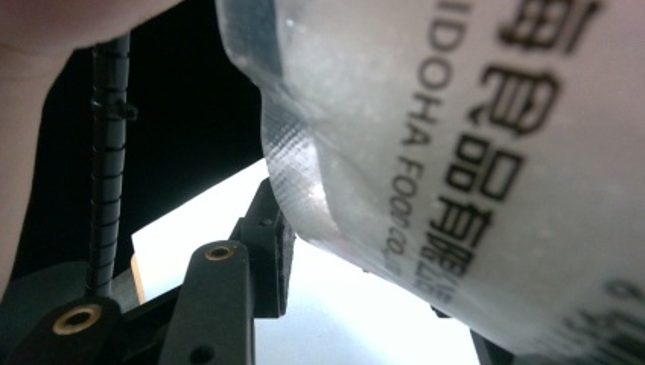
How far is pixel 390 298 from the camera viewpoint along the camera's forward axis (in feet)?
0.78

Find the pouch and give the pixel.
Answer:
[472,152]

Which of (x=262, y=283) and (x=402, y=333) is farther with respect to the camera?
(x=402, y=333)

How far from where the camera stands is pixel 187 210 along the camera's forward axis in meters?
0.39

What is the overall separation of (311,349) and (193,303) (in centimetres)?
19.0

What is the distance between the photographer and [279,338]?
0.786ft

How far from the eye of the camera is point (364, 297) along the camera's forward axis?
0.24m

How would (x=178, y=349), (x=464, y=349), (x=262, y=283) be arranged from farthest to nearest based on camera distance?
(x=464, y=349)
(x=262, y=283)
(x=178, y=349)

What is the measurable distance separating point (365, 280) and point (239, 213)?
165 mm

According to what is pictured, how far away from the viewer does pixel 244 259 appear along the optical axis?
0.07 meters

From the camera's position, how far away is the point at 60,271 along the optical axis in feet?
0.79

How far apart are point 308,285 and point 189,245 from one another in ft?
0.49

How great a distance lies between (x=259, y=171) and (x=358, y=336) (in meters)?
0.24

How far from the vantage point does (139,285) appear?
0.33m

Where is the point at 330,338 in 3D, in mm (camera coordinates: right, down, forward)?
(6, 108, 228)

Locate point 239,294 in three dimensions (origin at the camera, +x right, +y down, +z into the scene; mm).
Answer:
(-16, 22, 65)

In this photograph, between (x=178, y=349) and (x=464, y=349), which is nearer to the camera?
(x=178, y=349)

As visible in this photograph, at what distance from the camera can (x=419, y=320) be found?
8.69 inches
